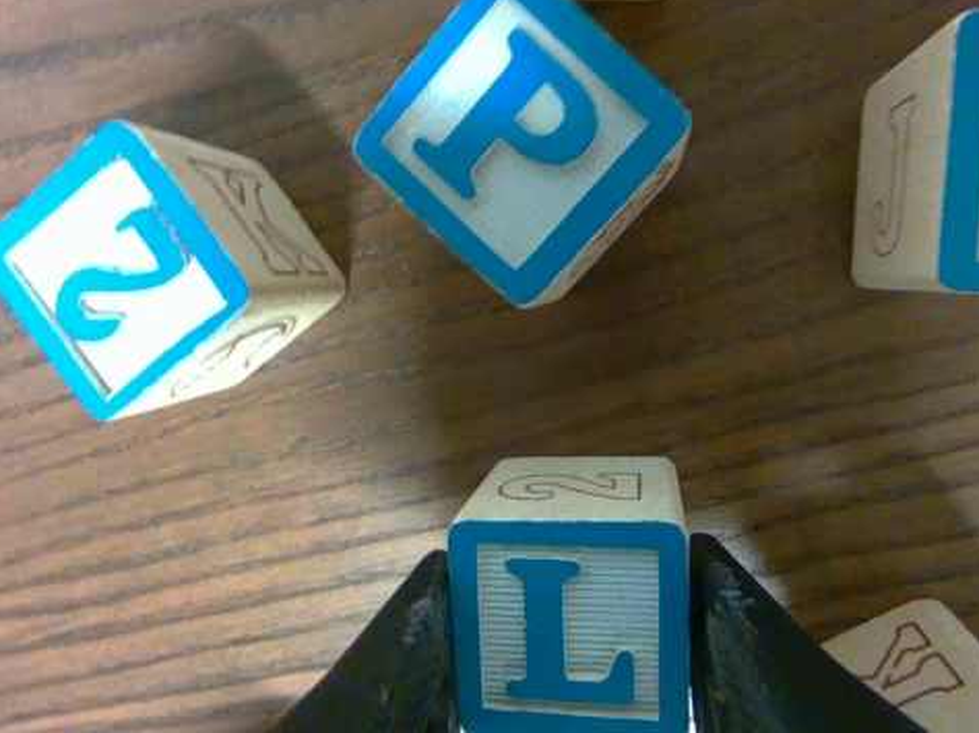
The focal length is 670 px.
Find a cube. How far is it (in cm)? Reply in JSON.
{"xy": [162, 271], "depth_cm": 8.6}
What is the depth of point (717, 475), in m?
0.110
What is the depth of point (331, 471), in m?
0.118
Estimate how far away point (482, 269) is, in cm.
8.0
